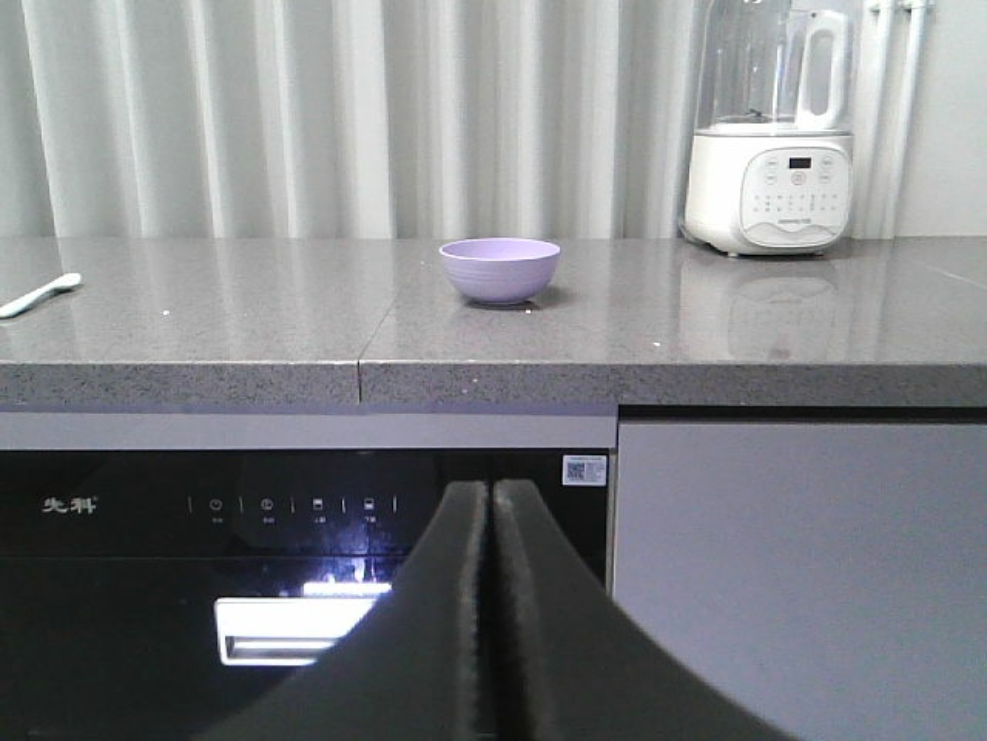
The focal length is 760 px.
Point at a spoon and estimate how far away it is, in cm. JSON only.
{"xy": [67, 281], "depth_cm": 89.9}
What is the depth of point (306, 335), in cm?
72.0
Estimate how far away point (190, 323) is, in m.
0.767
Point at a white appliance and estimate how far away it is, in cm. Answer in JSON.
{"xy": [773, 142], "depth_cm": 100.0}
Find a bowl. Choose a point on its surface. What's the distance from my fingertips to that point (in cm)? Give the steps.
Where the fingertips would meet: pixel (495, 536), depth ≈ 12.0 cm
Bowl: pixel (495, 269), depth ≈ 77.9 cm
Ahead = object depth − fingertip depth = 77.9 − 12.0 = 65.9 cm
Right of the fingertips ≈ 0.1 cm
Down from the fingertips ≈ -10.8 cm
Distance = √(ahead² + right² + down²) = √(65.9² + 0.1² + (-10.8)²) = 66.8 cm
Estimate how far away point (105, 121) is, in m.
1.264
